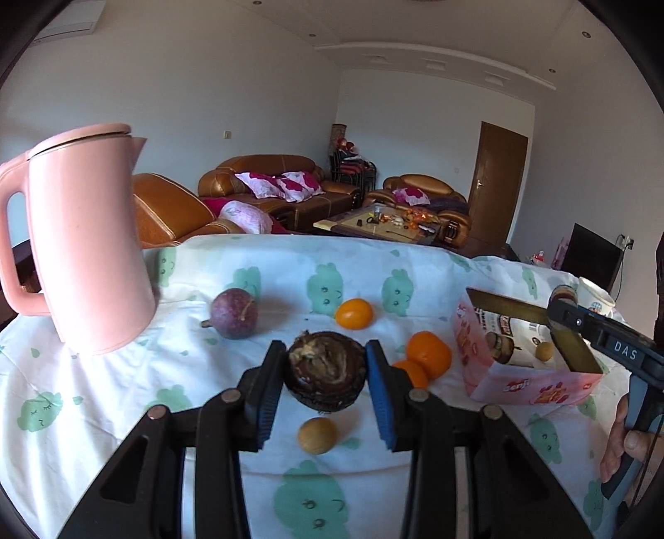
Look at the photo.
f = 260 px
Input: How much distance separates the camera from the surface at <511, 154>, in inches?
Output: 119.3 inches
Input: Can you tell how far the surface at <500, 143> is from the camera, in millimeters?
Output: 3038 millimeters
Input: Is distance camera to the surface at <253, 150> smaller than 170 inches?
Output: yes
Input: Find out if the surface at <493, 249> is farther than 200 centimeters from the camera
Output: yes
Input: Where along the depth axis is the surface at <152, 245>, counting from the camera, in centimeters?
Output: 90.1 centimeters
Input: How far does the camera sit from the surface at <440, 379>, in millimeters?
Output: 217 millimeters
